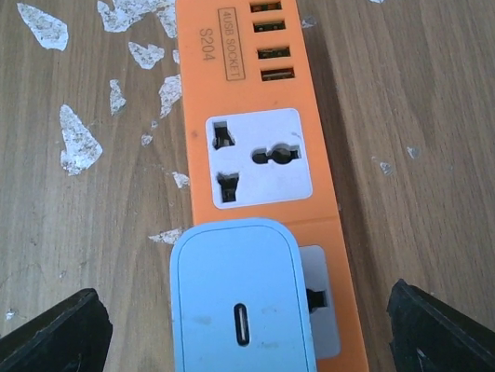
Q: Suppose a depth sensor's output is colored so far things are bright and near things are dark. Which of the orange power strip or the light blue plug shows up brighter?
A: the orange power strip
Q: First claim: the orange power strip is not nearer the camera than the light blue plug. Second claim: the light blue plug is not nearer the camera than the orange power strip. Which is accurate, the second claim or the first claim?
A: the first claim
